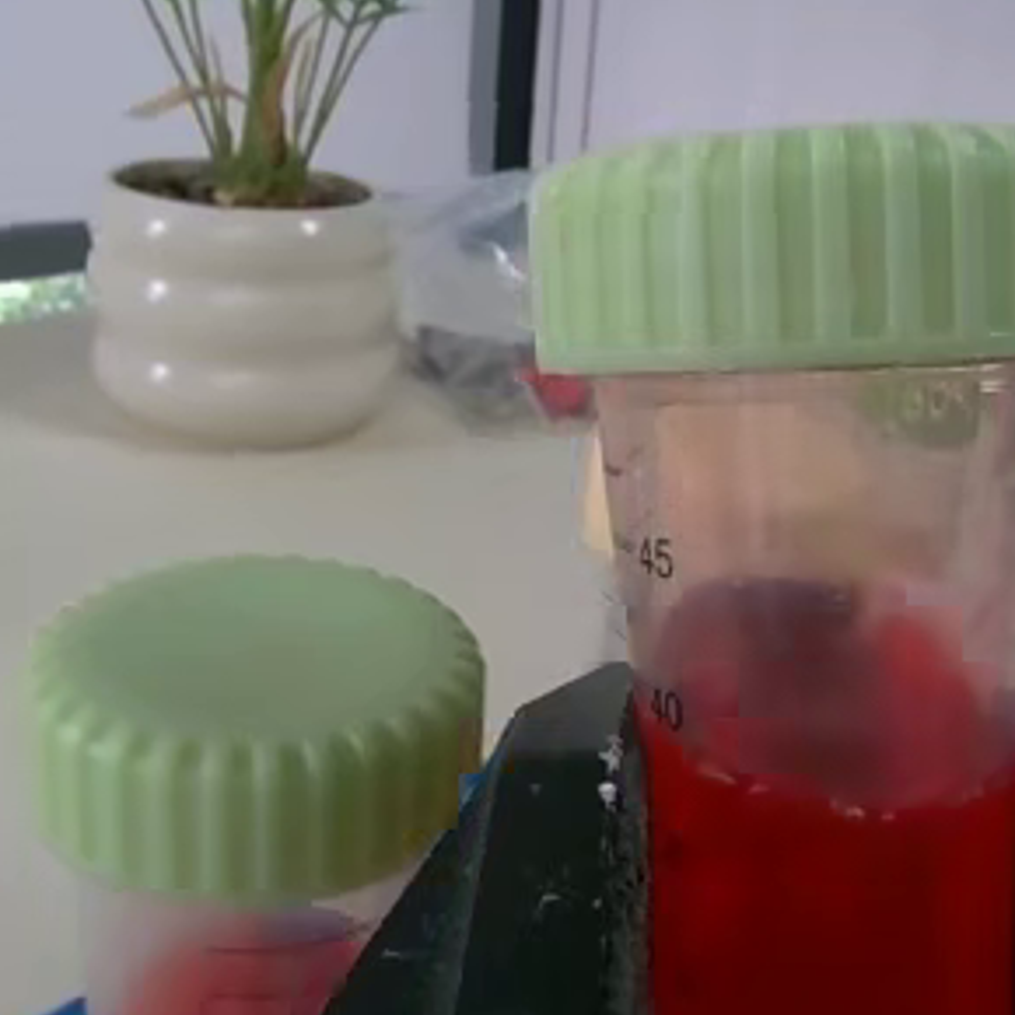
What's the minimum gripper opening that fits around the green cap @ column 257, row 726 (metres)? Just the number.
0.030
